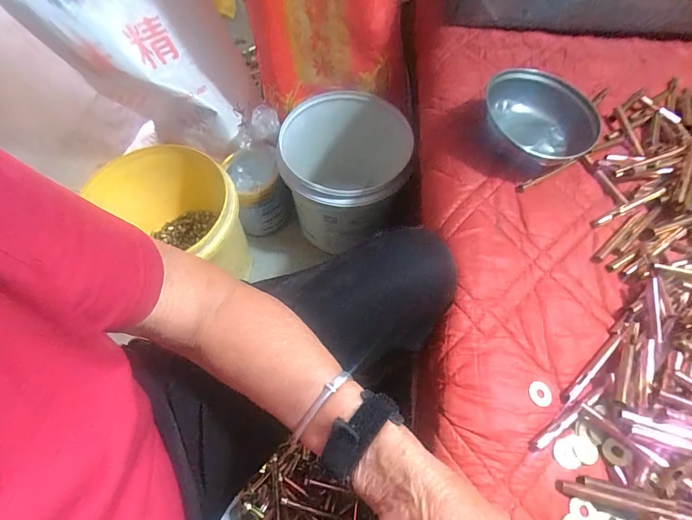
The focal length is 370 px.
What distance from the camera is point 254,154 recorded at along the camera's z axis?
881mm

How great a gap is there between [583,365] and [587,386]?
0.020 m

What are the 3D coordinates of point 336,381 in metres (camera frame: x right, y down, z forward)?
(-0.007, 0.093, 0.286)

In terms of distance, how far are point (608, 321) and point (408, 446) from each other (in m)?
0.267

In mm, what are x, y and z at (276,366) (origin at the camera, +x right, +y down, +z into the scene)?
(-53, 82, 285)

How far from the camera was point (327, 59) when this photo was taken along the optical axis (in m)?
0.768

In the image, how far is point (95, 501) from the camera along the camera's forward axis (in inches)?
8.80

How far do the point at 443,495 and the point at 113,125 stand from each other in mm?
1393

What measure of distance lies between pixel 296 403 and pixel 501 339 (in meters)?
0.211

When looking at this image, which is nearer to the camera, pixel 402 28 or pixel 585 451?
pixel 585 451

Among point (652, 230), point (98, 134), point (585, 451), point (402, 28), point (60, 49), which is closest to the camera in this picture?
point (585, 451)

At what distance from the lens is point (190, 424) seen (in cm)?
35.9

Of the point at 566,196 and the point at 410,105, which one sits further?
the point at 410,105

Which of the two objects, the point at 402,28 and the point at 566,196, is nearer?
the point at 566,196

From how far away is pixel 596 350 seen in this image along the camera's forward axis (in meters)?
0.365

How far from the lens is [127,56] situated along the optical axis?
2.549 ft

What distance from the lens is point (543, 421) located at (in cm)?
33.3

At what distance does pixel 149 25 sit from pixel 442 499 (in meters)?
0.964

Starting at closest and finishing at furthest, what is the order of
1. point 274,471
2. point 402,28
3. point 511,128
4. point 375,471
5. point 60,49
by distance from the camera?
point 375,471 < point 511,128 < point 274,471 < point 402,28 < point 60,49

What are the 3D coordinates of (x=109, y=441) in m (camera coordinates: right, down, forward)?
(-0.149, 0.113, 0.234)

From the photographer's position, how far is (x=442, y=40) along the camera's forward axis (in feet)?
1.944

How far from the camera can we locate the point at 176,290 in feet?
0.924

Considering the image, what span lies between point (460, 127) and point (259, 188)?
494mm
